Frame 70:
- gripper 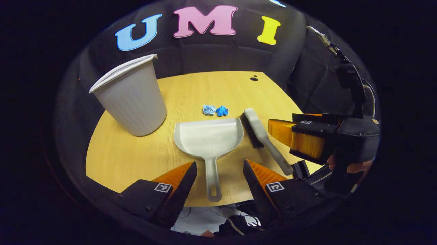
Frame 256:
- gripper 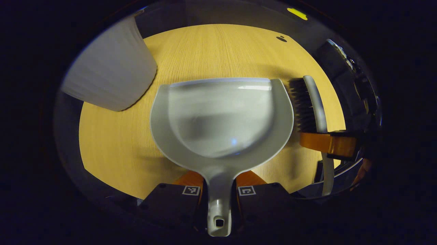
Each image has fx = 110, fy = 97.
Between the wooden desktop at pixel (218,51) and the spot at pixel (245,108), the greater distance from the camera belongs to the wooden desktop at pixel (218,51).
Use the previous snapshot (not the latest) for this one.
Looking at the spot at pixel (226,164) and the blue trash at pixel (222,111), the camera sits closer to the spot at pixel (226,164).
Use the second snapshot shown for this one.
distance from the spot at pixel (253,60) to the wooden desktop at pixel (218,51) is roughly 6.9 cm
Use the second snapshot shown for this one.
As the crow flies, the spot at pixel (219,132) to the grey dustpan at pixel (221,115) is 2.4 cm.
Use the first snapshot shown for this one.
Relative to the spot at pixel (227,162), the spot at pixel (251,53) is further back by 25.8 cm.
